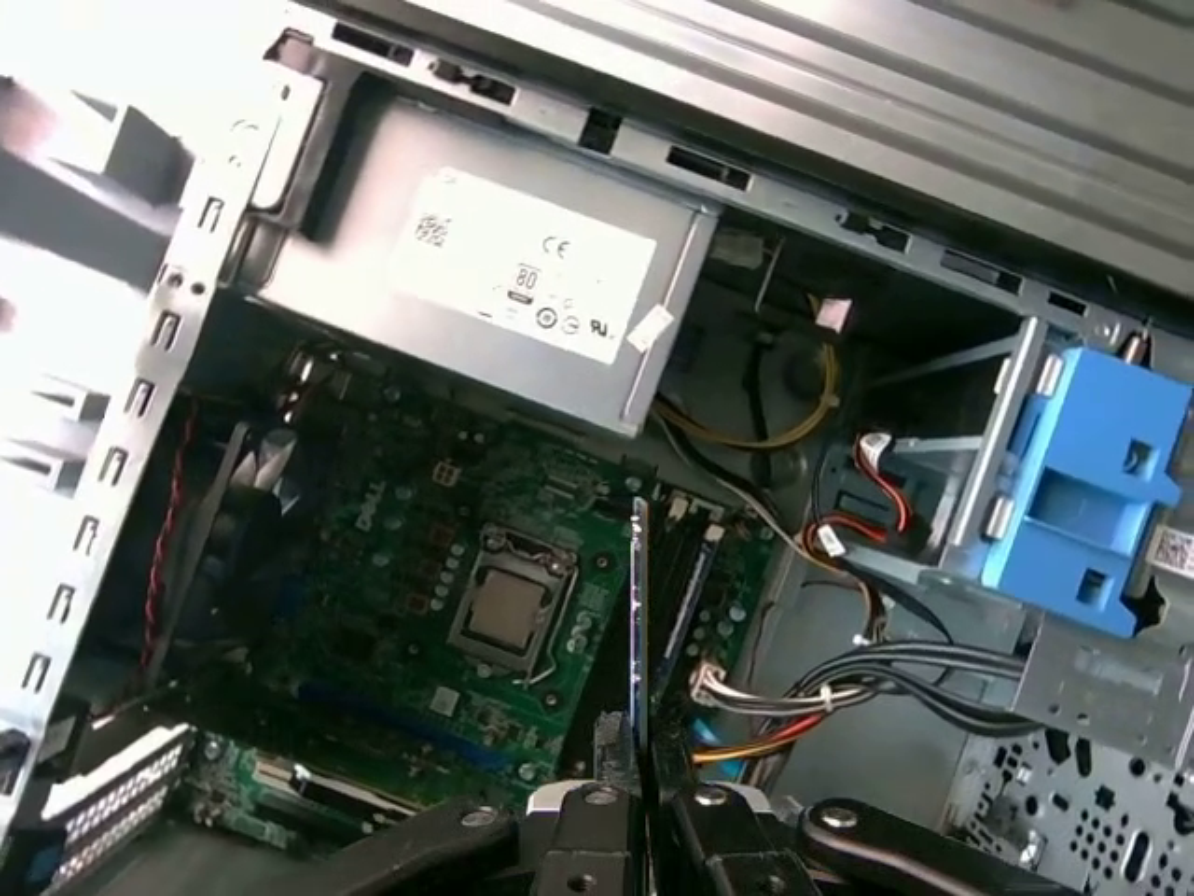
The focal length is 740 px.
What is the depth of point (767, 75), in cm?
22.4
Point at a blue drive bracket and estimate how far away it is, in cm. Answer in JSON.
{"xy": [1092, 447], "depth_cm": 22.7}
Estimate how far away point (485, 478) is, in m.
0.38
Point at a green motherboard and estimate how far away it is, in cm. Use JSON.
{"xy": [430, 661], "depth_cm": 37.7}
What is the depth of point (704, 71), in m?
0.22
